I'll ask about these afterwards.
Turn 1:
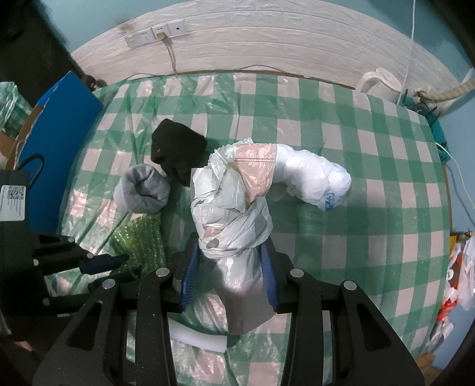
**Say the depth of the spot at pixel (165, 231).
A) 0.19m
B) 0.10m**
A

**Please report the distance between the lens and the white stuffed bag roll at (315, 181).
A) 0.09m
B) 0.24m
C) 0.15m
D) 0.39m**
C

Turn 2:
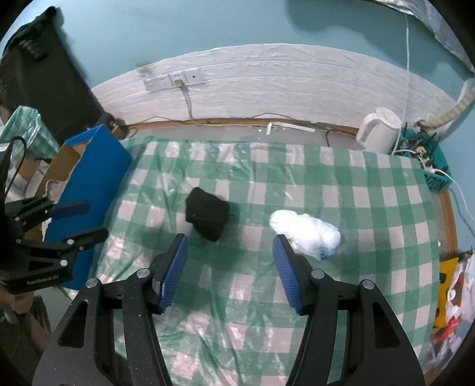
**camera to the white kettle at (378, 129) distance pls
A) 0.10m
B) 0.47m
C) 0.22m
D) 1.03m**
B

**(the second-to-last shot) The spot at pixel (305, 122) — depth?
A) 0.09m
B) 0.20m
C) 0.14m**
B

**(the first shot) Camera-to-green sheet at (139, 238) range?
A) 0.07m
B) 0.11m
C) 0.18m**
C

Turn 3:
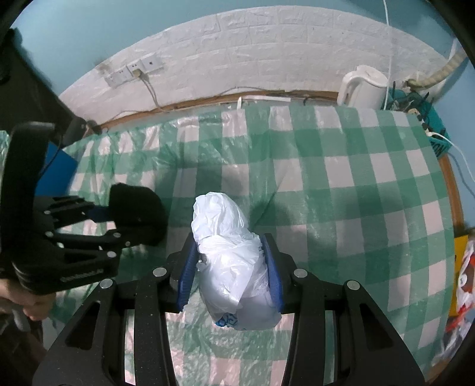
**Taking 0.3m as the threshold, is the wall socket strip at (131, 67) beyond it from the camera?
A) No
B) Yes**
B

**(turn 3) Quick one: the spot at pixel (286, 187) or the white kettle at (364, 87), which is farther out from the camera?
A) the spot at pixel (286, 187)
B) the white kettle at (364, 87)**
B

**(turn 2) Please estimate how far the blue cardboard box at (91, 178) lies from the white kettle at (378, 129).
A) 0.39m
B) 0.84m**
B

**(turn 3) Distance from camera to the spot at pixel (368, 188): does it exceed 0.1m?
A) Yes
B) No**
A

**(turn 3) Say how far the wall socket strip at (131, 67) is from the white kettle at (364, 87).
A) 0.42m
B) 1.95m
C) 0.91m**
C

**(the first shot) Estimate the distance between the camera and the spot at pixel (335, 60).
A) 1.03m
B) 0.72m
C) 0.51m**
C

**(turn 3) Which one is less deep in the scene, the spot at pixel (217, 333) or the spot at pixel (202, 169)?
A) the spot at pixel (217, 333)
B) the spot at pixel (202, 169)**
A

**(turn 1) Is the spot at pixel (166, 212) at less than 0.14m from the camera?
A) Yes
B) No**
B

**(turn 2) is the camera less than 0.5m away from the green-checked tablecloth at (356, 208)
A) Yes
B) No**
A

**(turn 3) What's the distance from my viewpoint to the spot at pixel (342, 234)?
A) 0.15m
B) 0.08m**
A

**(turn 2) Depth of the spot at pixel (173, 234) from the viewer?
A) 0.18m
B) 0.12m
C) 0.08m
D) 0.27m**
D

